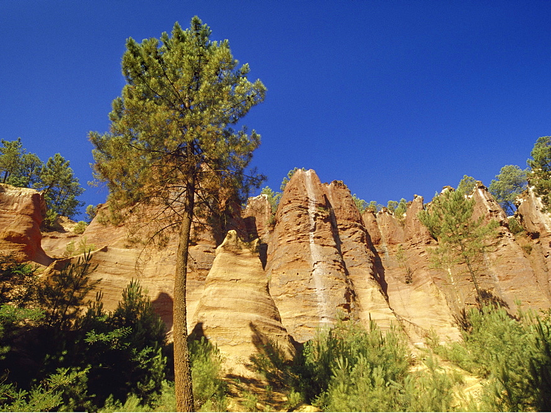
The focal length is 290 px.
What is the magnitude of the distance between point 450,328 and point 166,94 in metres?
27.2

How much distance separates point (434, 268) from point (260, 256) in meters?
15.8

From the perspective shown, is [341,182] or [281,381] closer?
[281,381]

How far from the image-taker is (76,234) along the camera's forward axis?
30.1 m

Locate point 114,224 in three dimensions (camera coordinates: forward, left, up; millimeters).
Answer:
(11796, 6440, -708)

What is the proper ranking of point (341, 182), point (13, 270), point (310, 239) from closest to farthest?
point (13, 270), point (310, 239), point (341, 182)

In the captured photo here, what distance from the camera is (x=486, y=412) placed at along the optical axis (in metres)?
7.18

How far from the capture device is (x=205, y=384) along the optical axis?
10167 mm

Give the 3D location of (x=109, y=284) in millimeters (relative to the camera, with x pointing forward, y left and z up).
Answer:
(16736, 9419, -4413)

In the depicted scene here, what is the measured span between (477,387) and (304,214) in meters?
17.4

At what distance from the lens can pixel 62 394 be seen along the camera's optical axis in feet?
26.3

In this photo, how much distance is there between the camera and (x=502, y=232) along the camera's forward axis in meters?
29.3

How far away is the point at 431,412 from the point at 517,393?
2064 mm

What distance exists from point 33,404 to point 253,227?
80.4 ft

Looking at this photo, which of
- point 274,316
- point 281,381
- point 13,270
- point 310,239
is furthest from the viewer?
point 310,239

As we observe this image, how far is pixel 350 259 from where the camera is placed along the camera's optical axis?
26.8 metres

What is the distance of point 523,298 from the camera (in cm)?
2557

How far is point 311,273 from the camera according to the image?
74.5 ft

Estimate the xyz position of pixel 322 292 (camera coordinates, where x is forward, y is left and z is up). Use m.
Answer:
(21.63, -3.44, -6.29)

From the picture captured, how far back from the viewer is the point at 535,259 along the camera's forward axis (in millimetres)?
27891

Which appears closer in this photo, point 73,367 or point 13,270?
point 73,367

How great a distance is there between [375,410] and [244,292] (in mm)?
9666

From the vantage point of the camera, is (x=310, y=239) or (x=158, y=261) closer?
(x=158, y=261)
